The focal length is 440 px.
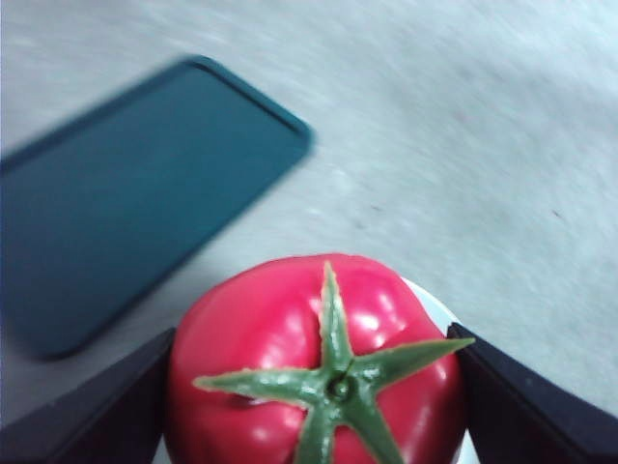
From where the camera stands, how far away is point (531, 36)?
0.558 meters

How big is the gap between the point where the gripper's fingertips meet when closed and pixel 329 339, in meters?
0.018

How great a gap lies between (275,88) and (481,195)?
0.219 metres

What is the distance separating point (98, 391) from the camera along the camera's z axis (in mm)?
88

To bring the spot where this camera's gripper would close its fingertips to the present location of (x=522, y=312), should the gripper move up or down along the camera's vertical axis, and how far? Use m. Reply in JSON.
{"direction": "down", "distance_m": 0.031}

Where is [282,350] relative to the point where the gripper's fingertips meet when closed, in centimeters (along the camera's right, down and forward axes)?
(-0.9, -0.2, -1.9)

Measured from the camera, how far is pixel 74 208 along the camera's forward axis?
1.048 ft

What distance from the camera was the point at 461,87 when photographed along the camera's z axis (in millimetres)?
476

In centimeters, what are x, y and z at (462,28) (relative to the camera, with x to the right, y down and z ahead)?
(17.9, -25.1, 54.2)

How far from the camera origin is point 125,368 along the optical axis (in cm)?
9.8

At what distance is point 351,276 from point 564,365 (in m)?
0.268

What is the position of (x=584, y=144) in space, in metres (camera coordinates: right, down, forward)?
(0.277, -0.091, 0.455)

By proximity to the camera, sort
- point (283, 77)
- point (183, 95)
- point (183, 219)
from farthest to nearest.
1. point (283, 77)
2. point (183, 95)
3. point (183, 219)

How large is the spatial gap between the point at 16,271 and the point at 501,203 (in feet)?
1.239

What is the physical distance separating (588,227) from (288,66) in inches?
12.72

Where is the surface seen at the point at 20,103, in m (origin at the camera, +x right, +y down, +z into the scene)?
(-0.248, -0.108, 0.370)

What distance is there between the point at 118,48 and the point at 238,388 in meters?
0.428

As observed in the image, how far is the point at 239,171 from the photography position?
1.183 feet

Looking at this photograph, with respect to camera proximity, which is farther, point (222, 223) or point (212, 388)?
point (222, 223)

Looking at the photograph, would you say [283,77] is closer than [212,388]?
No

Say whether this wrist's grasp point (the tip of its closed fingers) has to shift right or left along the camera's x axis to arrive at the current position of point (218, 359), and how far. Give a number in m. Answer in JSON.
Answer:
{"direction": "left", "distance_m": 0.024}

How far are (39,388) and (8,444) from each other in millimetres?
221

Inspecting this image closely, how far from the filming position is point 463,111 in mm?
455

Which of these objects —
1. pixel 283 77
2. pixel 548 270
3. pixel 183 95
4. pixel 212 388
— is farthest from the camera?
pixel 283 77

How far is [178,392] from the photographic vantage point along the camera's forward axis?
0.347 feet

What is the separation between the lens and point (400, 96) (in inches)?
17.79
